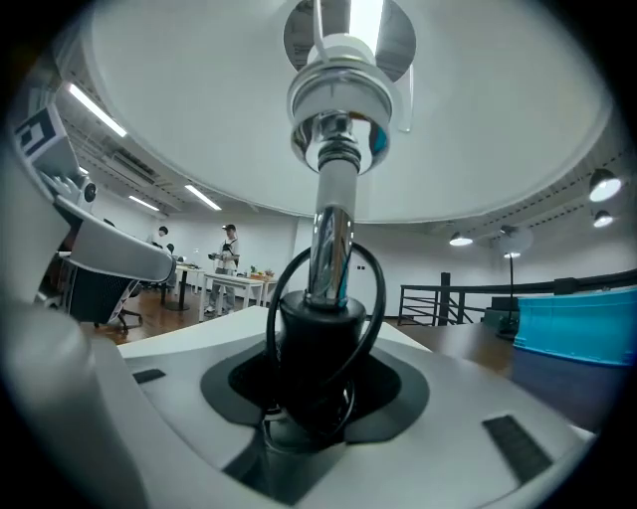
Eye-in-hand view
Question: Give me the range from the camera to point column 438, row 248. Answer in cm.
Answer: 395

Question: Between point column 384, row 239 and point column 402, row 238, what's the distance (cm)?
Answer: 57

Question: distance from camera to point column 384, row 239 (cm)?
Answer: 406

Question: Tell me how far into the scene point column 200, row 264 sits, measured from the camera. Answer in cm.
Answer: 397

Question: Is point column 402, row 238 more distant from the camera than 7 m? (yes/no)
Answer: no

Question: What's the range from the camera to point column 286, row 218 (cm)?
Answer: 427

